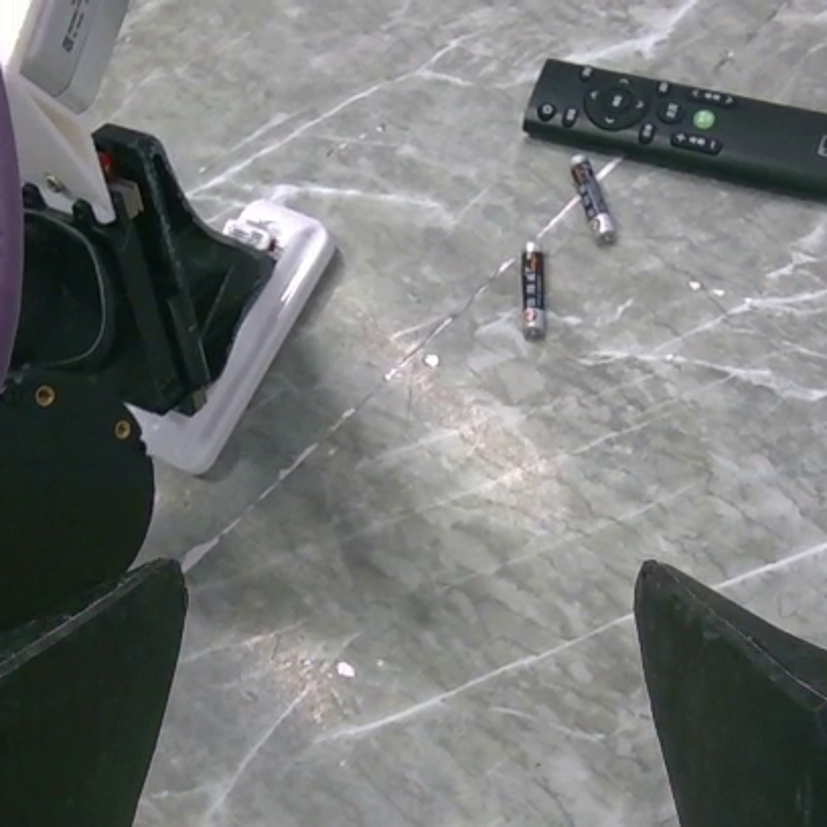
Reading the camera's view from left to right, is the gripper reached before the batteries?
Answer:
Yes
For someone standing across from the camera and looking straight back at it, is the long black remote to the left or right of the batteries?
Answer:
Left
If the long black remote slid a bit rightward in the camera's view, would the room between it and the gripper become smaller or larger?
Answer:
Larger
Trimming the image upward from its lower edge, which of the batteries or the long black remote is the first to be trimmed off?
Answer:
The batteries
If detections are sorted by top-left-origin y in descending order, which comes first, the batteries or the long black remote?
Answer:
The batteries
